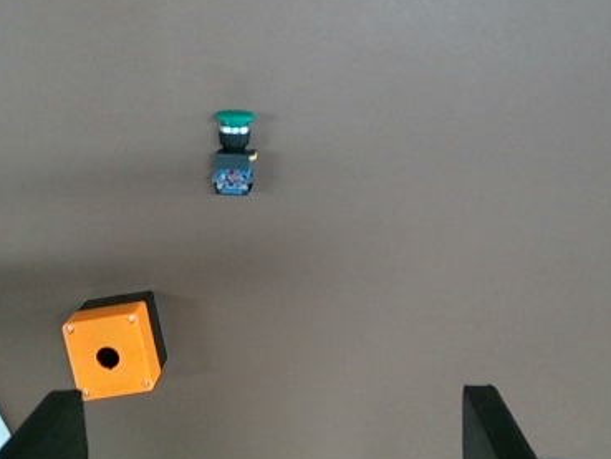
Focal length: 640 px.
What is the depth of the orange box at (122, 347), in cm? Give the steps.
Real size ≈ 8.3 cm
Opposite edges: (69, 358), (158, 340)
Apparent size = √((158 − 69)² + (358 − 340)²) = 91 px
Depth = focal length × real size / apparent size = 640 × 8.3 / 91 = 58.4 cm
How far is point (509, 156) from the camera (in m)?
0.632
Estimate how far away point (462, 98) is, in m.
0.623
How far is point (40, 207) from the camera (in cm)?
64.1
